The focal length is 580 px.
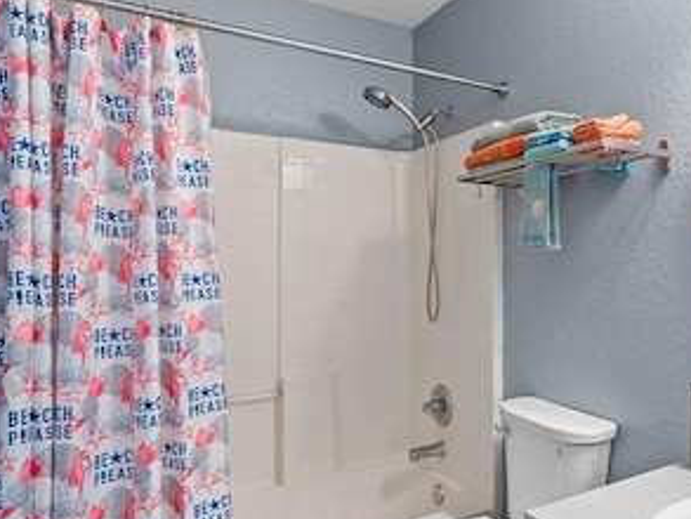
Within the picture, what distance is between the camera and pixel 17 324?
4.96 feet

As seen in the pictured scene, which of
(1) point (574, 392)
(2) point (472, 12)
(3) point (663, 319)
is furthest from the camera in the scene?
(2) point (472, 12)

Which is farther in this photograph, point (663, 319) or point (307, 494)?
point (307, 494)

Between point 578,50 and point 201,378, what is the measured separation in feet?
4.69

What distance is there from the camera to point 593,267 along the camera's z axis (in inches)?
62.5

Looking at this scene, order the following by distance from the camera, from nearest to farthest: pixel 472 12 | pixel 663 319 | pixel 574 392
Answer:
pixel 663 319
pixel 574 392
pixel 472 12

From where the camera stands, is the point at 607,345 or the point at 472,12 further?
the point at 472,12

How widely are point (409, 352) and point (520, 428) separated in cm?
95

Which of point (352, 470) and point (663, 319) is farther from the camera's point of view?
point (352, 470)

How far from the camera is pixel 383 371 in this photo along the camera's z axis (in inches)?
101

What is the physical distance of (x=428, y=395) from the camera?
241cm

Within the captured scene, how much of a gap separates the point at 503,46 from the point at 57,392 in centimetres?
170

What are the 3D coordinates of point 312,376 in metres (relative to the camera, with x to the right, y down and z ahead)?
(-0.10, 0.48, 2.48)

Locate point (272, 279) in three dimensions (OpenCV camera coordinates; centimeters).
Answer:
(-25, 8, 245)

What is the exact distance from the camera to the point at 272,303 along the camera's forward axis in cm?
245

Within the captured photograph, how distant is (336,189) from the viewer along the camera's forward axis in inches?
100.0

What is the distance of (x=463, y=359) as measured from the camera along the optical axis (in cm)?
214

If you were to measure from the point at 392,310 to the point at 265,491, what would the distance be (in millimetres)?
873

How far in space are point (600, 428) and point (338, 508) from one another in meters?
1.32

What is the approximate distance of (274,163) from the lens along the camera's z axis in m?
2.46

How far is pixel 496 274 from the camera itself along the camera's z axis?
6.55 ft

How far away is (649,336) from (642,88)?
673mm

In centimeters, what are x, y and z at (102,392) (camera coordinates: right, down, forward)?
(-55, 33, 161)
